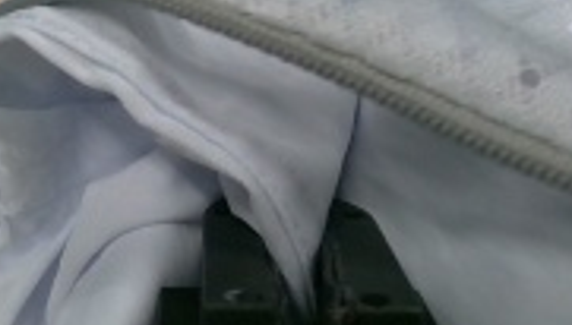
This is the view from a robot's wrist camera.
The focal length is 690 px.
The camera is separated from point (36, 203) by 10.2 centimetres.
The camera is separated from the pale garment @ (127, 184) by 9.6 centimetres.
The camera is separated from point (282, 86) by 9.7 centimetres.
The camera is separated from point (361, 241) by 9.1 centimetres.
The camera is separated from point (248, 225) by 9.2 centimetres.
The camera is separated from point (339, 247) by 8.8 centimetres.
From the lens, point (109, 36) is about 8.7 centimetres away.
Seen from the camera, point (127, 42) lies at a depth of 8.8 centimetres.
